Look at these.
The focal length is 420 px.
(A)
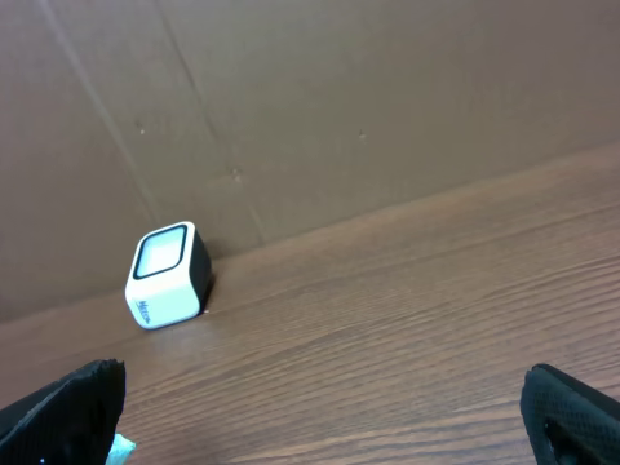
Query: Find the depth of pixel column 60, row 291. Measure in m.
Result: 0.729 m
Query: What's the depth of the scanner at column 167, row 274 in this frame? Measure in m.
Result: 0.522 m
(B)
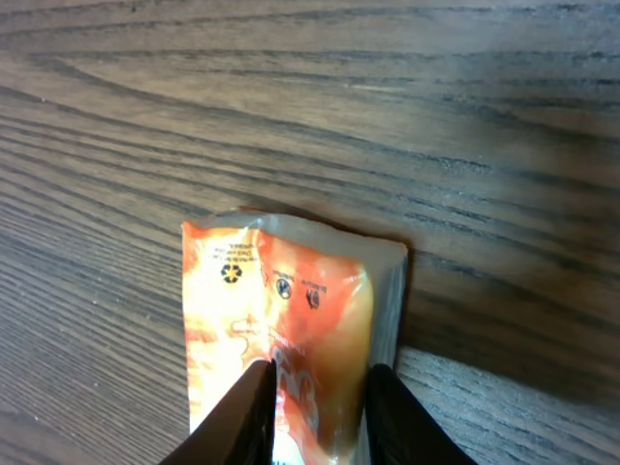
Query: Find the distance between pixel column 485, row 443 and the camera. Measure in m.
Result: 0.102 m
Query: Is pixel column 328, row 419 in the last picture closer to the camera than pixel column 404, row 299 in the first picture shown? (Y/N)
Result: Y
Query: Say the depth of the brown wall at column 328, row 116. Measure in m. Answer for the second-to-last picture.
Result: 0.572 m
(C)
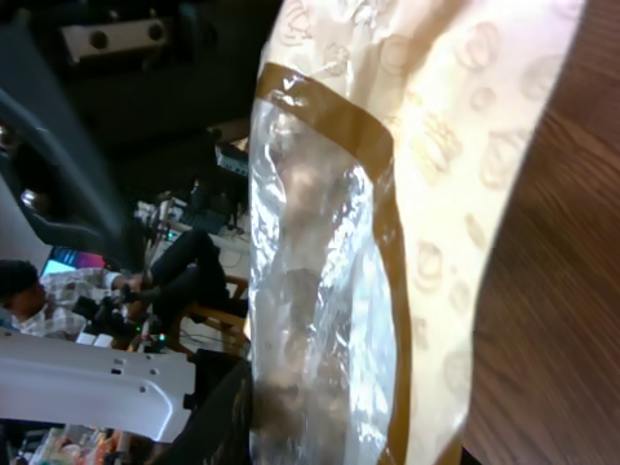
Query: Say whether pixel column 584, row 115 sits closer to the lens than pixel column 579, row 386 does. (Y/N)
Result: N
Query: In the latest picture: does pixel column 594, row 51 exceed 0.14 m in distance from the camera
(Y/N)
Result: Y
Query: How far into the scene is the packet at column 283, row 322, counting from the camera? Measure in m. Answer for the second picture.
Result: 0.093 m
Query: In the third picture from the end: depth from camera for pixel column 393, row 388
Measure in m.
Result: 0.322 m
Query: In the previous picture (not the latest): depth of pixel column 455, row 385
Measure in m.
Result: 0.103 m
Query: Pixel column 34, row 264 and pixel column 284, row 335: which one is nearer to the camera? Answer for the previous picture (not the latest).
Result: pixel column 284, row 335
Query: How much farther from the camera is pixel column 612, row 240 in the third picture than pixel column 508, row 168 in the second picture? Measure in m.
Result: 0.186 m
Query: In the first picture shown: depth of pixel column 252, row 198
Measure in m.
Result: 0.630 m
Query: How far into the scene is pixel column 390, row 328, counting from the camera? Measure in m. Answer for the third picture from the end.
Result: 0.384 m
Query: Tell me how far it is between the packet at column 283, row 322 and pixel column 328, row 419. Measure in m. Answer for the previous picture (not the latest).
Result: 0.022 m
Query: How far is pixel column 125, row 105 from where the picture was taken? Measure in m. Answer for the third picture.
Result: 0.148 m
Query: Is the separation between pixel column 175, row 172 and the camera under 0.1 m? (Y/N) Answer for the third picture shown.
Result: N
